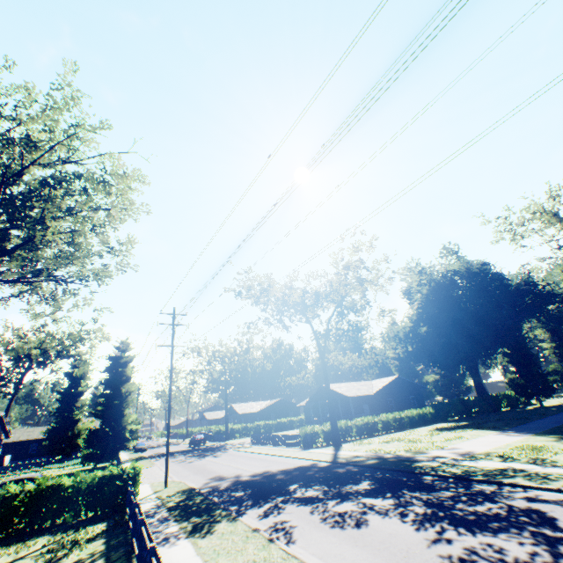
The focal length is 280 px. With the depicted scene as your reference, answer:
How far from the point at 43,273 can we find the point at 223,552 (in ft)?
62.4

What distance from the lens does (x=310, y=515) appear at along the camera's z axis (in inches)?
404

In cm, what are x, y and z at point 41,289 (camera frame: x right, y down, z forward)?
(-1690, 59, 1984)

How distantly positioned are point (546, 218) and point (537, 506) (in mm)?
25842

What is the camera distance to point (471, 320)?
40719 millimetres

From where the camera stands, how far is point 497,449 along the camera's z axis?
55.9 feet

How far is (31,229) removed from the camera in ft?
51.0

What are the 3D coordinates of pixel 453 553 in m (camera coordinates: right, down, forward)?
(4.07, 6.44, 6.66)

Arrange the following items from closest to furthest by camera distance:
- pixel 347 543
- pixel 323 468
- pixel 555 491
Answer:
1. pixel 347 543
2. pixel 555 491
3. pixel 323 468

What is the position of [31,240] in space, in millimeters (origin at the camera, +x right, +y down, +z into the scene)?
(-15628, -2554, 17578)

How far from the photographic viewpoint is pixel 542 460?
13422 mm

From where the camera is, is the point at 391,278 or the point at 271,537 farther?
the point at 391,278

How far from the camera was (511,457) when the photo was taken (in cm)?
1461

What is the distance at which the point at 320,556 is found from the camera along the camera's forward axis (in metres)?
7.32

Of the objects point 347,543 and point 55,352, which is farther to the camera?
point 55,352

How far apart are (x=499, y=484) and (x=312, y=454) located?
15.0m

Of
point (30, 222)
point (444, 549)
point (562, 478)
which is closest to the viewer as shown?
point (444, 549)

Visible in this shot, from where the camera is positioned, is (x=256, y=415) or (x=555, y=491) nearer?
(x=555, y=491)

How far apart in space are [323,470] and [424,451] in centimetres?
729

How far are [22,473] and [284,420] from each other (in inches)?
1666

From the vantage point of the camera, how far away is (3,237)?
1645 centimetres

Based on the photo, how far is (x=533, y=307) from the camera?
143ft

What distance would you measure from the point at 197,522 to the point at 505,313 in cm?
5150
